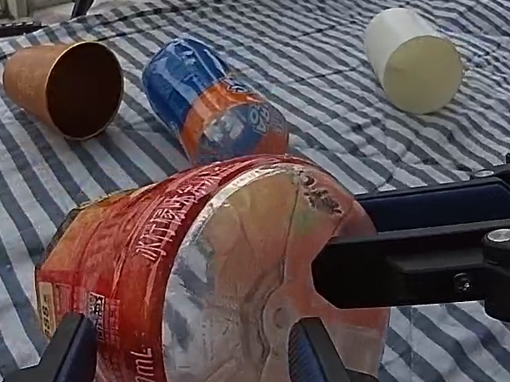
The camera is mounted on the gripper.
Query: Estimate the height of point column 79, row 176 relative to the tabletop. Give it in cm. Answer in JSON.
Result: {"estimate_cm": 0.0}
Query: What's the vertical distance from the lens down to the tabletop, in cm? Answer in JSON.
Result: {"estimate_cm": 20.8}
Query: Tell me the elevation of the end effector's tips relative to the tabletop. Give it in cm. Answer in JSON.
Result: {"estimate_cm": 9.9}
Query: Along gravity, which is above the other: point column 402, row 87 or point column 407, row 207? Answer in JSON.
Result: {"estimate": "point column 407, row 207"}
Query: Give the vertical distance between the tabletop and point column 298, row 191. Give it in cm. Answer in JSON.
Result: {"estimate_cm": 13.0}
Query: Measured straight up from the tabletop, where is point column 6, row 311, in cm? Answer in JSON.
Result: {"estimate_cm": 0.0}
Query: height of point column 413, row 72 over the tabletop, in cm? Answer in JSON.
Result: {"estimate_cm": 3.7}
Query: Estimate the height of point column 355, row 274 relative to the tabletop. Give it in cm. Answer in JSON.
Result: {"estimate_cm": 11.7}
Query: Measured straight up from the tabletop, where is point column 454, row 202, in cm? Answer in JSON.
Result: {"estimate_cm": 11.8}
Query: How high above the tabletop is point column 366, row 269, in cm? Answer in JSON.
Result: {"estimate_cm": 11.9}
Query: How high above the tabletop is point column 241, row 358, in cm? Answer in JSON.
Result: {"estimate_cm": 10.7}
